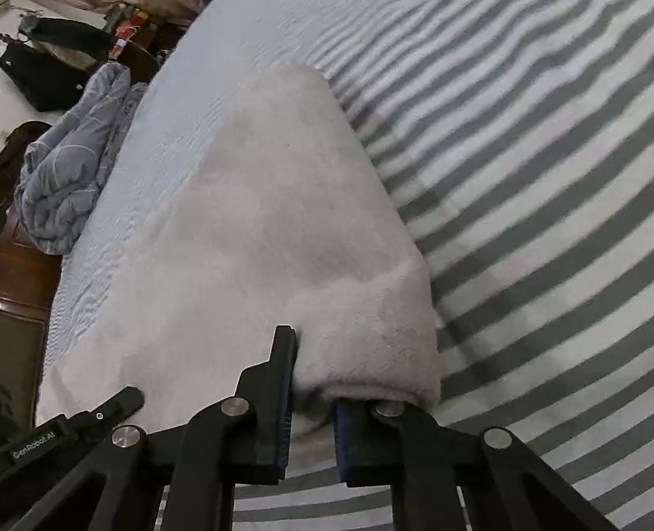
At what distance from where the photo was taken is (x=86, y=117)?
976 mm

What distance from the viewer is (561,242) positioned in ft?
0.31

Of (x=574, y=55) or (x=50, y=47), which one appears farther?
(x=50, y=47)

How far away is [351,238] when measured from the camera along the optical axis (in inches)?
5.16

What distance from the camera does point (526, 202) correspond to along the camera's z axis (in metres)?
0.11

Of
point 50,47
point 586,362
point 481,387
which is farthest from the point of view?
point 50,47

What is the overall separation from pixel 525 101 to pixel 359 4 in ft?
0.61

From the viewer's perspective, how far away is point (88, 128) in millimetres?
946

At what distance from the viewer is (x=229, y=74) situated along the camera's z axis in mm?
379

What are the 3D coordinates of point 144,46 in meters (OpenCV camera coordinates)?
(-1.432, -1.720, 2.140)

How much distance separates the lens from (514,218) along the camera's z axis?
0.358 feet

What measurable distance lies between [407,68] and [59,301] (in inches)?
48.73

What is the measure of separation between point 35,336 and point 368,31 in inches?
56.15

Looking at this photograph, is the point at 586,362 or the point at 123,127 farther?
the point at 123,127

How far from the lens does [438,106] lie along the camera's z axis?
0.14m

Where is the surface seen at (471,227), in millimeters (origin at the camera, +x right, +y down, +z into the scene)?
(52, -13, 120)

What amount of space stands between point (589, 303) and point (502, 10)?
0.475 ft

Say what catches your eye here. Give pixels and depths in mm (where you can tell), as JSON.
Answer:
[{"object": "crumpled blue blanket", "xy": [72, 166], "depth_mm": 866}, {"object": "pants", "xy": [258, 212]}, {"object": "grey-and-white striped sheet", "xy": [576, 143], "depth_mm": 97}]
